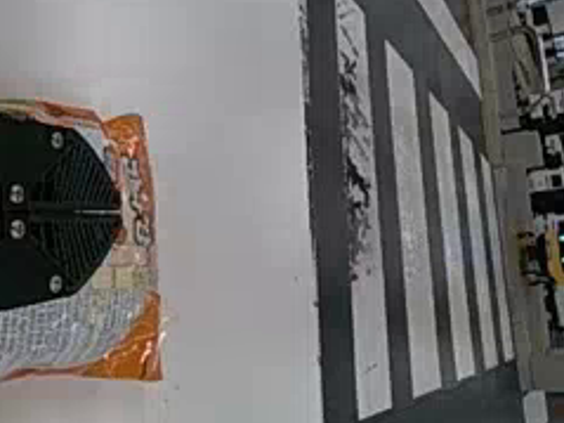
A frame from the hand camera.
quick q: the orange bag at [43, 336] under 0.1 m from the cam?
no
What's the z-distance of pixel [319, 135] from the camera? Report lengths in m. Roughly is fine. Just the number.
2.3
What is the distance between the camera and pixel [260, 102]? Report lengths in m. Roughly is fine. Just the number.
0.5
Please tell me the depth of pixel [388, 320] as seen from the camera. Report lengths in m. Roughly is fine. Just the number.
2.7
